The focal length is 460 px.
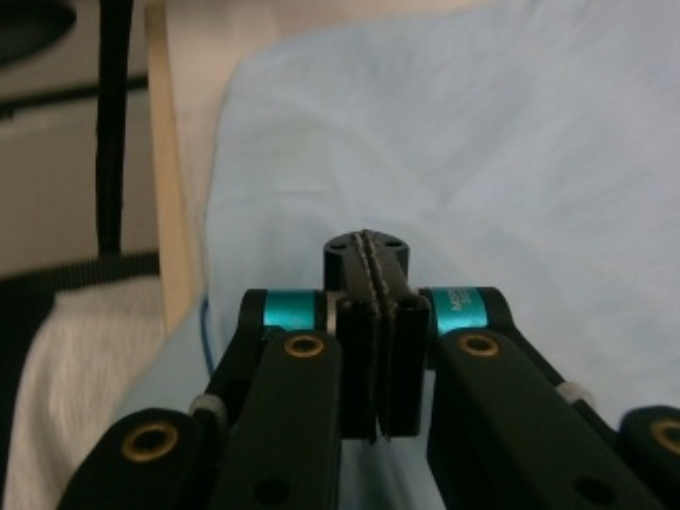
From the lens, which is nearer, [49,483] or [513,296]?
[513,296]

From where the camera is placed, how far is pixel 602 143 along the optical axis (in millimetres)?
191

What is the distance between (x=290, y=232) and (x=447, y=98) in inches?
3.87

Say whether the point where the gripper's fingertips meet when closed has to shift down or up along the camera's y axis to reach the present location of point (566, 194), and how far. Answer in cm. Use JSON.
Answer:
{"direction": "up", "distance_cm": 2.9}

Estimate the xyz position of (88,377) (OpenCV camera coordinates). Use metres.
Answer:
(-0.112, 0.054, 0.199)

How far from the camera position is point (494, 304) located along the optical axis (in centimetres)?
8.6

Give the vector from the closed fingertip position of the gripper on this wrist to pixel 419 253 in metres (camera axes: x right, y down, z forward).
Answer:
(0.024, -0.007, 0.046)

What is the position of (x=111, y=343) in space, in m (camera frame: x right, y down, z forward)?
(-0.106, 0.041, 0.208)

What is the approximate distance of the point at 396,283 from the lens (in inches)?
3.47

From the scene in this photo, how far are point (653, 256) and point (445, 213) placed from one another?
69 mm

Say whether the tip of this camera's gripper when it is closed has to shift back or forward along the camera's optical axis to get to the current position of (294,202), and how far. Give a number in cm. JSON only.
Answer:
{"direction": "forward", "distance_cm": 6.2}

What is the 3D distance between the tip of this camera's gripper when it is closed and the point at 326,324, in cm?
2.9

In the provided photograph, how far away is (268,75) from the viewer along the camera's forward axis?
0.728 feet

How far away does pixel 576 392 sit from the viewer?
6.8 centimetres

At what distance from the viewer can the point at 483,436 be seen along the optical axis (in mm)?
57

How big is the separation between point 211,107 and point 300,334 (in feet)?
0.559

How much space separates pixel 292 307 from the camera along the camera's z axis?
8.8cm

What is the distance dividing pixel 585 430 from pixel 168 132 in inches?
8.09

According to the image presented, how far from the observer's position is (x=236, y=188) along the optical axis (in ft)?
0.592

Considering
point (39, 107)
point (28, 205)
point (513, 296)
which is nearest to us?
point (513, 296)

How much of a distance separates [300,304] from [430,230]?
0.087m

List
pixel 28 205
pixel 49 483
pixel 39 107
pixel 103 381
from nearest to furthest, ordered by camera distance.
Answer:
pixel 49 483 → pixel 103 381 → pixel 28 205 → pixel 39 107

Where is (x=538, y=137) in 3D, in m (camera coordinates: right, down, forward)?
(0.081, -0.048, 0.192)

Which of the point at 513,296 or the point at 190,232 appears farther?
the point at 190,232

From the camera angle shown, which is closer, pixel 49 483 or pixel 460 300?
pixel 460 300

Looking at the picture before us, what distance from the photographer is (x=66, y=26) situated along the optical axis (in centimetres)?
26.2

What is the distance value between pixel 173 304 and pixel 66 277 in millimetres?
178
